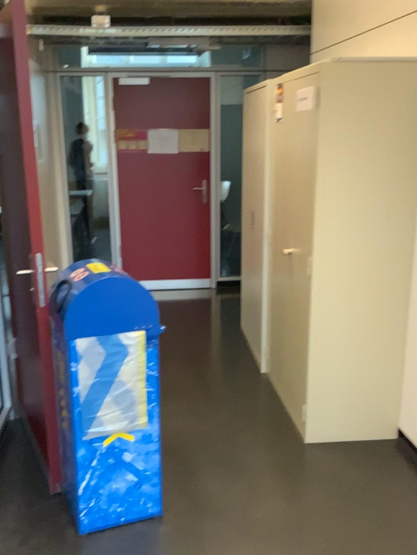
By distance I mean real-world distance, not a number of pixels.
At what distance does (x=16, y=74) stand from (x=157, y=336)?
1.56 m

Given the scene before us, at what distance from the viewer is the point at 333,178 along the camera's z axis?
3.07 metres

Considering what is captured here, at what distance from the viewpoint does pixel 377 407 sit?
11.1 feet

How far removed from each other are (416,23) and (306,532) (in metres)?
2.36

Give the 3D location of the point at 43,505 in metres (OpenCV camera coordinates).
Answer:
(-0.73, 1.01, 2.77)

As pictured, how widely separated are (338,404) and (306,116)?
1.49 metres

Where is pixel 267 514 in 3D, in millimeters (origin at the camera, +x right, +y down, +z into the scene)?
(256, 1027, 2710)

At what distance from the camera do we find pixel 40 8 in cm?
491

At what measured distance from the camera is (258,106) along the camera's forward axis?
14.4 ft

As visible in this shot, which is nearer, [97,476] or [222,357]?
[97,476]

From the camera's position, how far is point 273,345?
386 centimetres

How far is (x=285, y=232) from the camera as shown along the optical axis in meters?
3.63

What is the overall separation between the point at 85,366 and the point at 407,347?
65.7 inches

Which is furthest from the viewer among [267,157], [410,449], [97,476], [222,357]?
[222,357]

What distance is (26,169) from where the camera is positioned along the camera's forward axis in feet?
8.74

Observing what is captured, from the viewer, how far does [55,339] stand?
262 cm

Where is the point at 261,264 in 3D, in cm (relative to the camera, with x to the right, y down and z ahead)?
(35, -8, 426)

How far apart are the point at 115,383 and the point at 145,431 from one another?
26cm

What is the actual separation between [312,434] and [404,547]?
92 cm

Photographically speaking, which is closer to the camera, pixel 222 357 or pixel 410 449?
pixel 410 449

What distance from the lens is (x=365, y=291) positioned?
322cm

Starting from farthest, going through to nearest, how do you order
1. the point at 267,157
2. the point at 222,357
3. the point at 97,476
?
the point at 222,357 > the point at 267,157 > the point at 97,476
